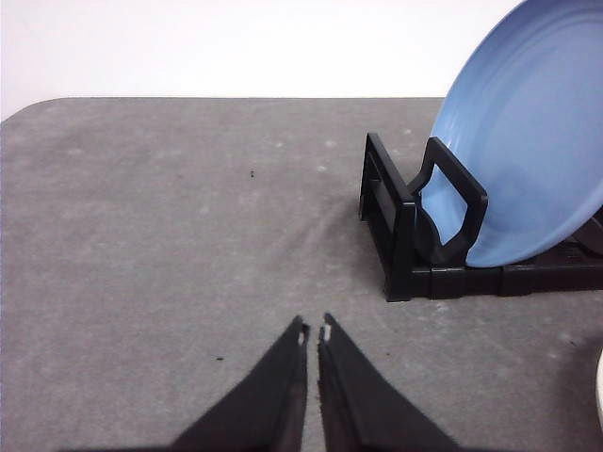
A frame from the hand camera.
camera-to-point at (460, 80) distance: 376 millimeters
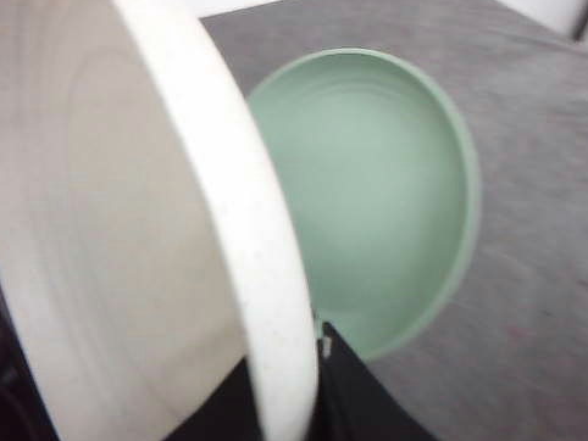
camera-to-point at (412, 425) distance: 84 millimeters
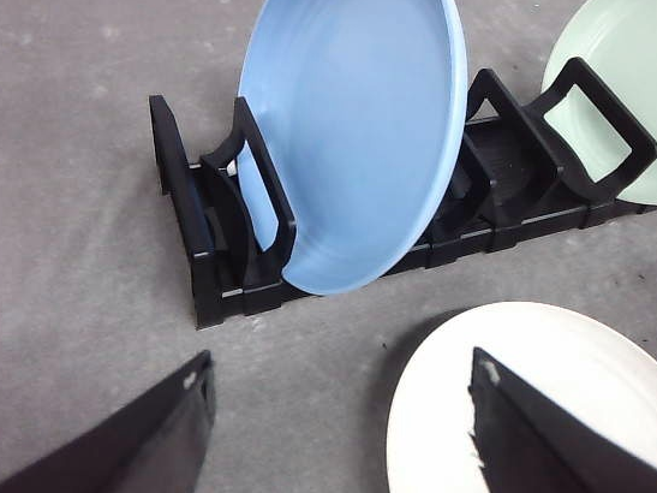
camera-to-point at (304, 266) distance: 335 millimeters
